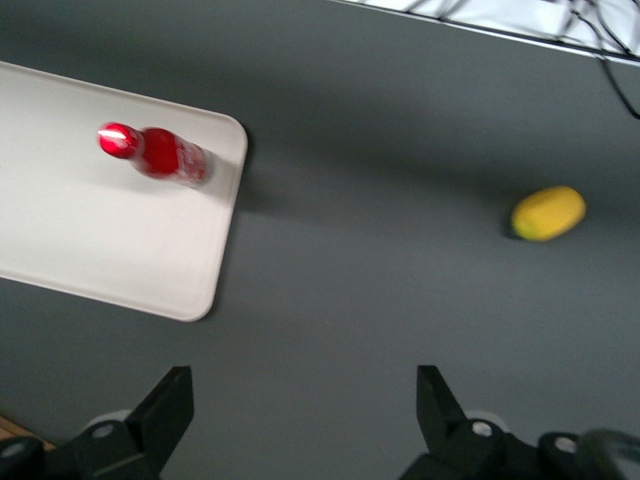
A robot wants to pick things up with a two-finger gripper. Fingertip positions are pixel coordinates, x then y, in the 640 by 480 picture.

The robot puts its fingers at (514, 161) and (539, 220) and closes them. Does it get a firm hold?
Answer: No

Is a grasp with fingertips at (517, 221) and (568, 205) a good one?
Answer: No

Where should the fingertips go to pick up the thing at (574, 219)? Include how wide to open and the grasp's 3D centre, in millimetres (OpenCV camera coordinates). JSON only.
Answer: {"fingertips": [[529, 191], [557, 236]], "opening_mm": 67, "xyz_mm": [273, -33, 478]}

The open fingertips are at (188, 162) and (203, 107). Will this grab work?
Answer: No

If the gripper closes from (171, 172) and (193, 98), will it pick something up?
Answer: No

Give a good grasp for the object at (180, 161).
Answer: [[132, 176], [152, 123]]

